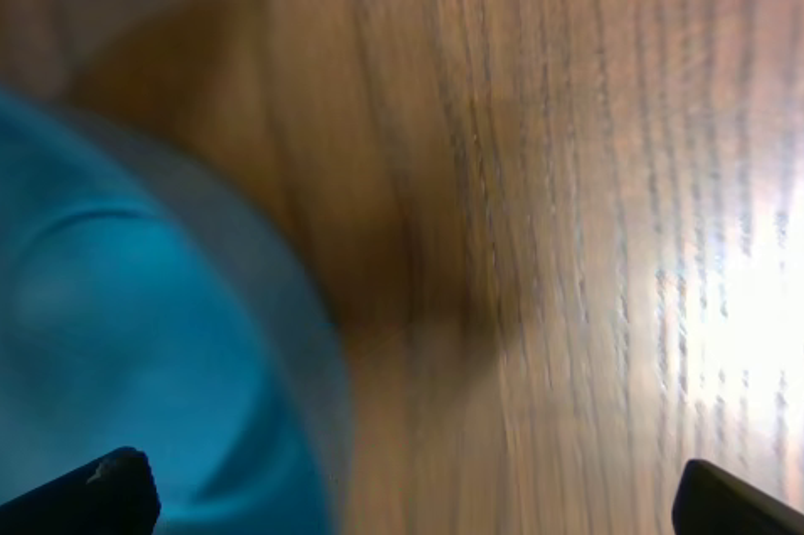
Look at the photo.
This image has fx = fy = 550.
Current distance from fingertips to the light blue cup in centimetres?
11.6 centimetres

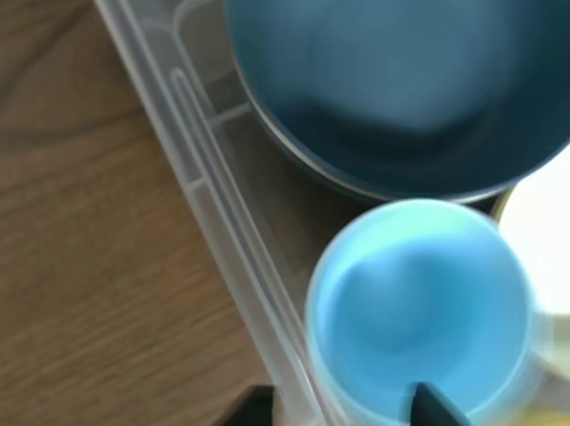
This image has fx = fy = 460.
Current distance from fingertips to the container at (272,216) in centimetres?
19.0 centimetres

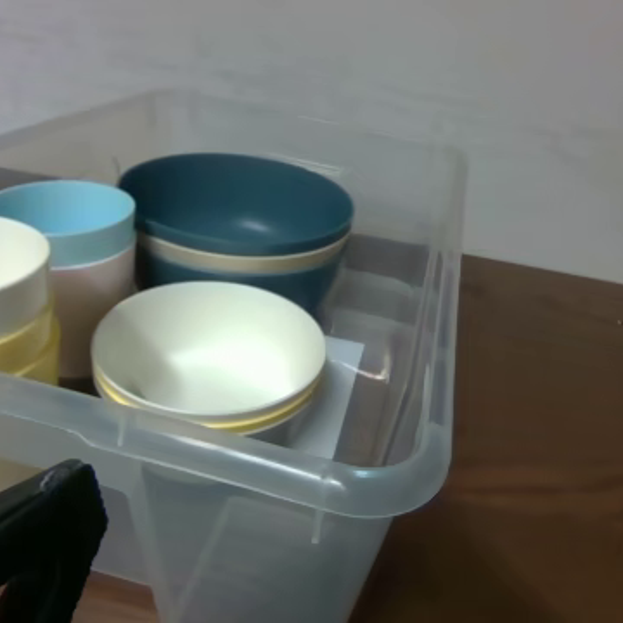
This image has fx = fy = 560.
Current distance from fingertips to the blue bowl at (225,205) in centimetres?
40.7 centimetres

